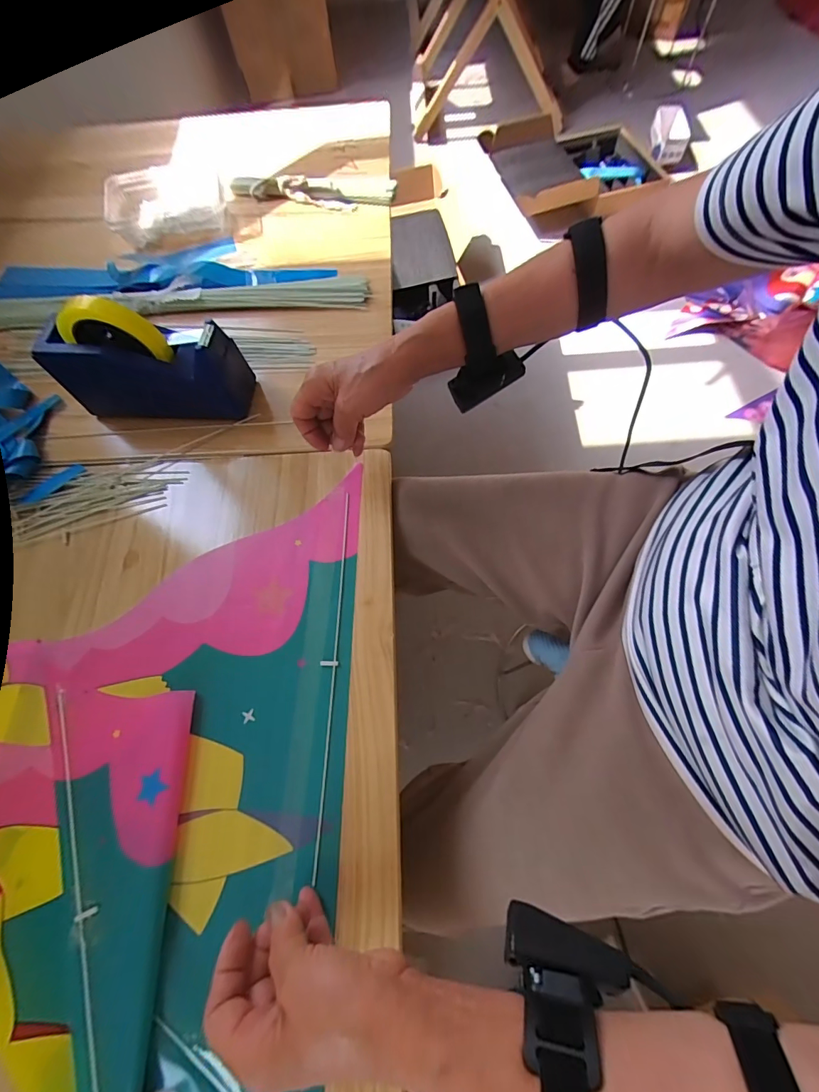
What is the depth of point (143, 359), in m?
0.43
